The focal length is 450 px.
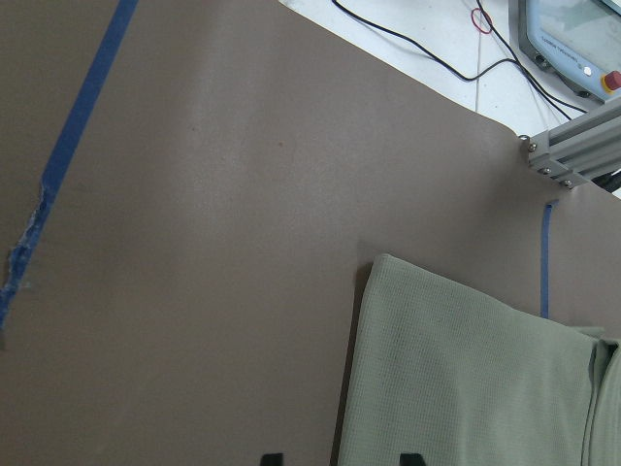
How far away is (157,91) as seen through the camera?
0.931ft

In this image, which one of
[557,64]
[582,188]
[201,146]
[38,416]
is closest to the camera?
[38,416]

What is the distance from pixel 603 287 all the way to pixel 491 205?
16.5cm

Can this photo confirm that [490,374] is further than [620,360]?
No

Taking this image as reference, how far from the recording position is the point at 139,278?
0.252m

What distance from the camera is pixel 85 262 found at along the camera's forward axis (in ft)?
0.791

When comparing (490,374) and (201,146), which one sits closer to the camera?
(201,146)

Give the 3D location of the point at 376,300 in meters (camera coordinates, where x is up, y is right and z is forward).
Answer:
(-0.046, 0.047, 0.320)

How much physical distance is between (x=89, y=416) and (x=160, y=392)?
35 mm

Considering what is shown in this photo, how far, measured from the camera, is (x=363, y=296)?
31.9cm

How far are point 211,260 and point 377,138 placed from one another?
17.2 cm

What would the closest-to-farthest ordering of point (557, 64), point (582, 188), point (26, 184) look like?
point (26, 184)
point (582, 188)
point (557, 64)

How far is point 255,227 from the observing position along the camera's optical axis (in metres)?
0.293

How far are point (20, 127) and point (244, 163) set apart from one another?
126 millimetres

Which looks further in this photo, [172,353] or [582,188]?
[582,188]

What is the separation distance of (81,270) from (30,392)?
2.48 inches

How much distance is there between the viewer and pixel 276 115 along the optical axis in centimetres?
32.2

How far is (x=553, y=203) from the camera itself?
0.451 m

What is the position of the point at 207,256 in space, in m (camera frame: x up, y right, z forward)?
(-0.013, -0.063, 0.273)

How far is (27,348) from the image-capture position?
0.721 ft

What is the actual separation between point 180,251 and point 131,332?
0.052 metres

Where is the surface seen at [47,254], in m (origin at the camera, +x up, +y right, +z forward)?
(-0.010, -0.137, 0.233)

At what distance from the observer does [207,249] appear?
274 millimetres
